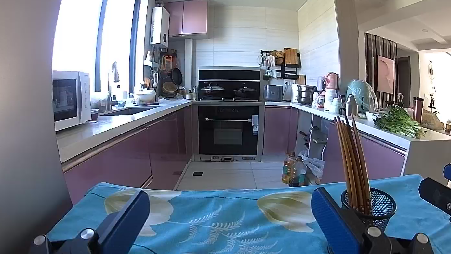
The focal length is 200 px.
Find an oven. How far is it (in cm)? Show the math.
Location: (229, 128)
Edge pixels: (196, 130), (263, 131)
Span in the image = sqrt((263 - 196)^2 + (131 - 130)^2) = 67 px
Real span ≈ 84.3 cm
Distance from the camera = focal length * real span / span in the image = 200 * 84.3 / 67 = 251.6 cm
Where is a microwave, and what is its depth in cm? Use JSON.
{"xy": [72, 91], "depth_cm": 64.7}
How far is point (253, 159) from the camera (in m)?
2.614
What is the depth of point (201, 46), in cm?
281.5
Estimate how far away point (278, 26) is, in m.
2.738
